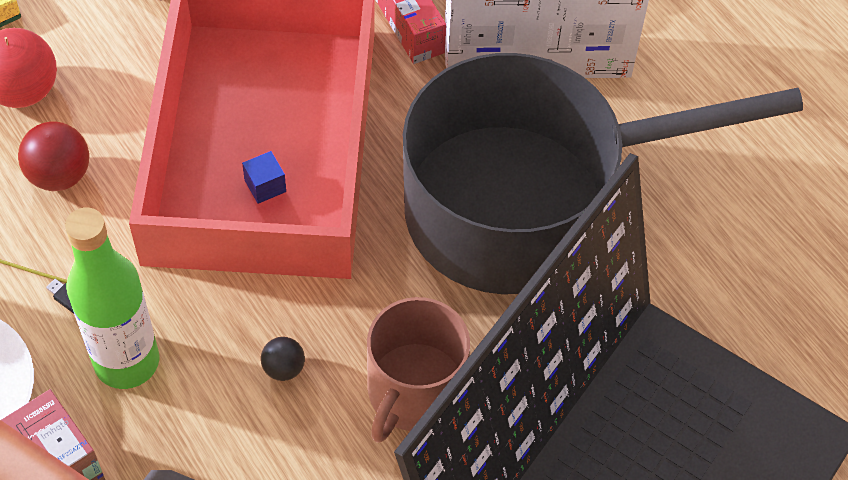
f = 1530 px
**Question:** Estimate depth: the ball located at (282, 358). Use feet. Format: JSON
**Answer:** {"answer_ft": 4.4}

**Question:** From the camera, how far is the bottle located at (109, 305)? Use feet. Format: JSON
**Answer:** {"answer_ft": 4.1}

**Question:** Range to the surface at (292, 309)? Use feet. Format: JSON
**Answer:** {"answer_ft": 4.7}

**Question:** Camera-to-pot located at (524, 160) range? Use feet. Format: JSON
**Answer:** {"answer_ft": 5.0}

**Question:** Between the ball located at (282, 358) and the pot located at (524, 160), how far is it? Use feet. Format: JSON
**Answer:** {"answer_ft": 1.1}

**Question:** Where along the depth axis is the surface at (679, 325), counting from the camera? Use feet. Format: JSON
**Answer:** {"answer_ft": 4.6}

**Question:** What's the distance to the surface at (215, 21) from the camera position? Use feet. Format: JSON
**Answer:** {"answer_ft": 5.2}

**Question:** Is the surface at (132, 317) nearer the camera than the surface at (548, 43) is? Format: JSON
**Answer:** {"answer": true}

